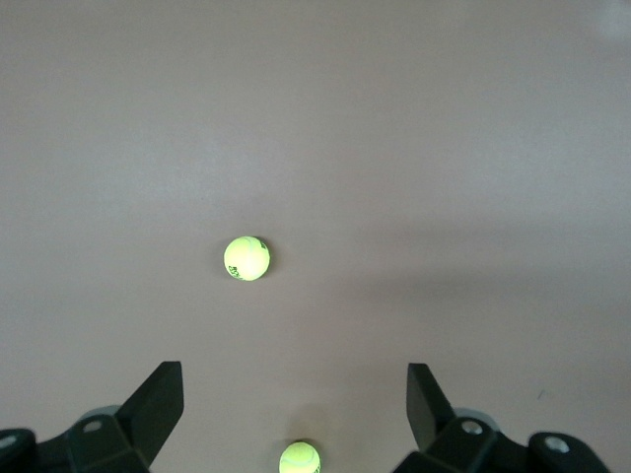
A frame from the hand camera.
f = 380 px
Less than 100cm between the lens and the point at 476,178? yes
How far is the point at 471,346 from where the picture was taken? 63.6cm
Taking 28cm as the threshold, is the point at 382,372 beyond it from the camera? yes
